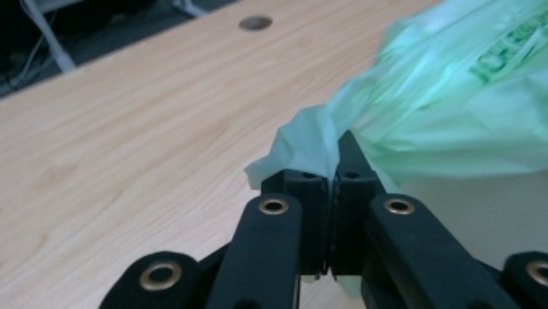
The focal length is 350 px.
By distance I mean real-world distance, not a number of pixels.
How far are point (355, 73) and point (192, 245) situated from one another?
0.263 meters

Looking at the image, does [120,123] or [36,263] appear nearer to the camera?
[36,263]

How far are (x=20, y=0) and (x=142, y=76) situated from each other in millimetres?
1716

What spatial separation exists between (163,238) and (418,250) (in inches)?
9.50

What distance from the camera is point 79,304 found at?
0.241 m

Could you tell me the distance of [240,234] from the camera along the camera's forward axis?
6.7 centimetres

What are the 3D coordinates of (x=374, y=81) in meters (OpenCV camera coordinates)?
(0.039, -0.029, 0.134)

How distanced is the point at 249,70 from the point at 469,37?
308 millimetres

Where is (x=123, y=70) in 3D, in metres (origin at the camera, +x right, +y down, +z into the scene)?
(-0.193, -0.109, 0.454)

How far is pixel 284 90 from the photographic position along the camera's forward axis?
15.32 inches

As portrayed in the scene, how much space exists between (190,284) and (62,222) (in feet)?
0.934

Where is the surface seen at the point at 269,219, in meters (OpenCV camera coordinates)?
(-0.001, 0.013, 0.071)

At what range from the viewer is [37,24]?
69.36 inches

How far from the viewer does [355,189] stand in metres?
0.082

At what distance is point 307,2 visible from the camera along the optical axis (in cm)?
54.7

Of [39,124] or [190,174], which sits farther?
[39,124]

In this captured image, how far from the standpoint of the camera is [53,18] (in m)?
1.867

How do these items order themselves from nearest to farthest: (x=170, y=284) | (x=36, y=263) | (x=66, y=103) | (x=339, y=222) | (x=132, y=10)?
(x=170, y=284) < (x=339, y=222) < (x=36, y=263) < (x=66, y=103) < (x=132, y=10)

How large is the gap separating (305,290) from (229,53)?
326 millimetres

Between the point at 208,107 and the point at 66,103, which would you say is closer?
the point at 208,107

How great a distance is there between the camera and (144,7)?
2.174 metres

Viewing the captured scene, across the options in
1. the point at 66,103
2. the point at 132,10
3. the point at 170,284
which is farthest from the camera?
the point at 132,10

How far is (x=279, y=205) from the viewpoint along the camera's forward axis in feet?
0.253
